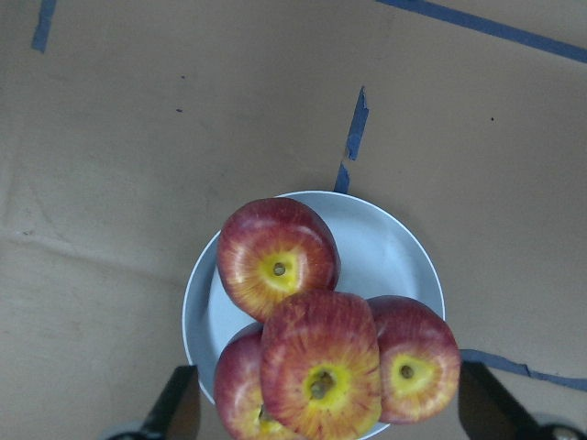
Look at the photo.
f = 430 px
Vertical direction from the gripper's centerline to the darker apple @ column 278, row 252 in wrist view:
up
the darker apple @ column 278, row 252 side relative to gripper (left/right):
left
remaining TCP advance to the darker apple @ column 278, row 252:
84 millimetres
